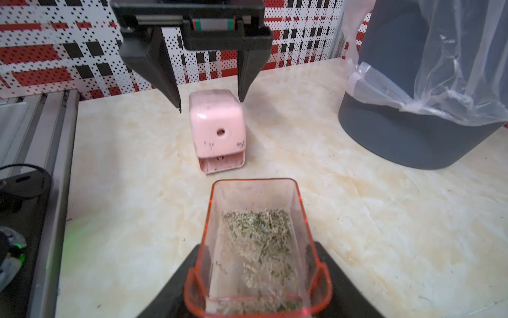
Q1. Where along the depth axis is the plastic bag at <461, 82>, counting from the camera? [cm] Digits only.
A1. 16.4

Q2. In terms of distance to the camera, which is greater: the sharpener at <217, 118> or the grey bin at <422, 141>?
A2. grey bin

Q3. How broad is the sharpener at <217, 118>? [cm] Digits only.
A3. 5.3

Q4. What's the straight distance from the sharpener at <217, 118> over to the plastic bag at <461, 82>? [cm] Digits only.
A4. 22.8

